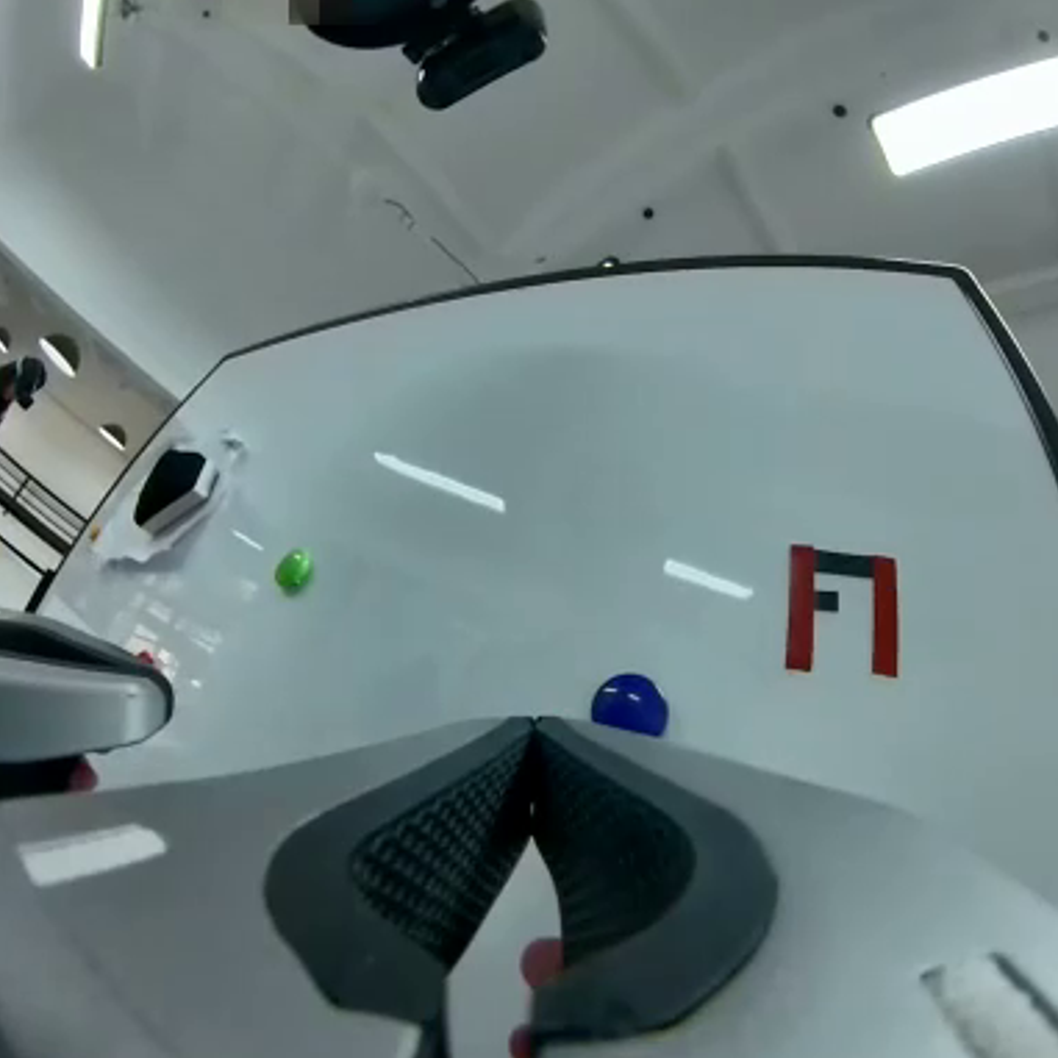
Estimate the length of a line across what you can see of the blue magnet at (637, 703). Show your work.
Real size: about 2.8 cm
Endpoints: (596, 694), (667, 710)
Size in pixels = sqrt((667 - 596)^2 + (710 - 694)^2) = 73 px
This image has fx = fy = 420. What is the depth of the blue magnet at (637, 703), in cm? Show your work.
Distance = focal length * real size / size in pixels = 420 * 2.8 / 73 = 16.1 cm
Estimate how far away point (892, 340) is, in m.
0.224
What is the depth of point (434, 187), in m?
2.241
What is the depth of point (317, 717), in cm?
19.8
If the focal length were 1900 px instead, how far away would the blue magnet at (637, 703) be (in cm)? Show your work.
Distance = focal length * real size / size in pixels = 1900 * 2.8 / 73 = 72.9 cm
